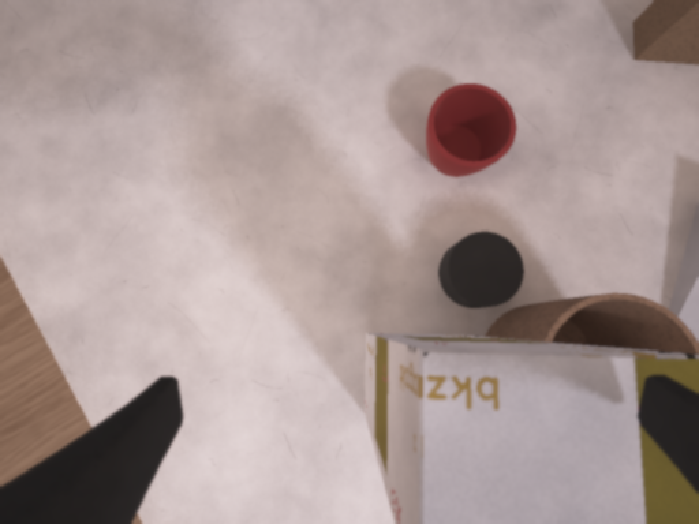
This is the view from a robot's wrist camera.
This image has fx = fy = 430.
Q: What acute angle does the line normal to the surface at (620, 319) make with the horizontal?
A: 1 degree
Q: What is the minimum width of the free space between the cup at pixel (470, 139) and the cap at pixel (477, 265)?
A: 3.7 cm
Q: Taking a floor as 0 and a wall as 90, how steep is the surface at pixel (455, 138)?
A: 0 degrees
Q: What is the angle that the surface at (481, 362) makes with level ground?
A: 0 degrees
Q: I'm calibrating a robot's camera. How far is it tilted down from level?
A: 82 degrees
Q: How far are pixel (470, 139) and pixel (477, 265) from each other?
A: 9.3 cm
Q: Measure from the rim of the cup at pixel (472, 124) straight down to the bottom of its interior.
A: 3.6 cm
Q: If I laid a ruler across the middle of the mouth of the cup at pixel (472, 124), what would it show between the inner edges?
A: 4.7 cm
